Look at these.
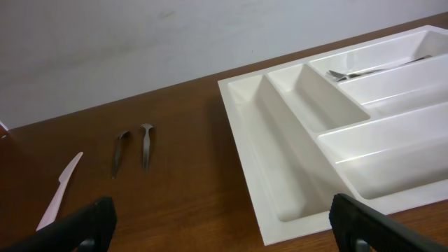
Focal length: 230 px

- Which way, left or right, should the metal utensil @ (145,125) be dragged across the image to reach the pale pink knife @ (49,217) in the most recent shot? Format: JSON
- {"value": "left"}
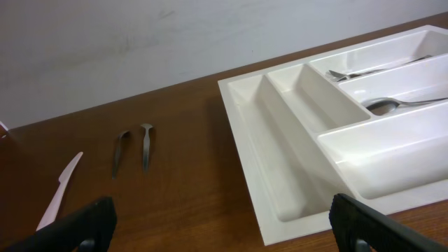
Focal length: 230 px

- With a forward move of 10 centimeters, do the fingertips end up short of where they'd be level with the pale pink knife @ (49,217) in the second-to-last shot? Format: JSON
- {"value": true}
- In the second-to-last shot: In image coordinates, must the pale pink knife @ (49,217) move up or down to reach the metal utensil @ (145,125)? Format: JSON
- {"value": "up"}
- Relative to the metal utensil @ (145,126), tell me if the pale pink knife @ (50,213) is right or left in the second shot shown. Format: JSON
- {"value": "left"}
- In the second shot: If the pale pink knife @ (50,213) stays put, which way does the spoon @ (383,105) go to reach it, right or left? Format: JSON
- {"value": "left"}
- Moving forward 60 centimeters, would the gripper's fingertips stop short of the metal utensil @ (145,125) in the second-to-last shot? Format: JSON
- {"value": false}
